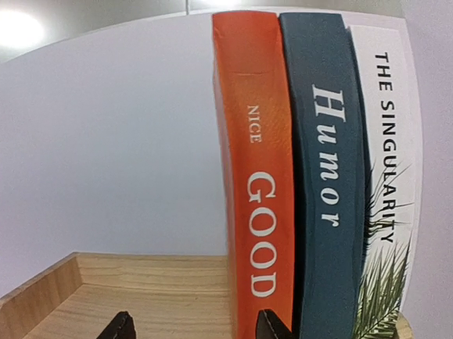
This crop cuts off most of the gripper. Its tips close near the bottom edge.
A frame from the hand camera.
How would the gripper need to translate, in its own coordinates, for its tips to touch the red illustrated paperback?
0.031 m to the right, 0.072 m up, 0.081 m forward.

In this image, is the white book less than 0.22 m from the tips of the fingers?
Yep.

